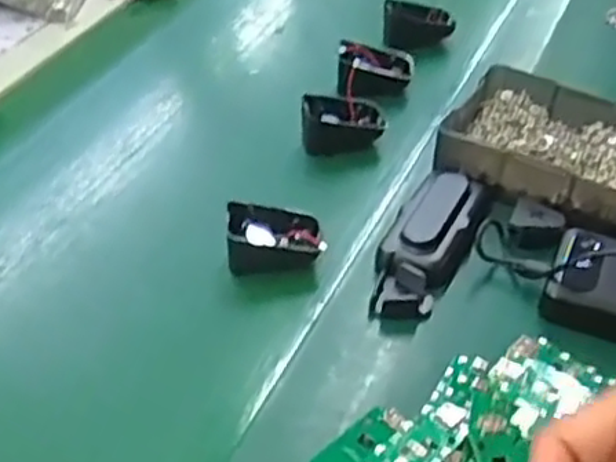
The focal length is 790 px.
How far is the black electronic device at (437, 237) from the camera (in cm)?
54.5
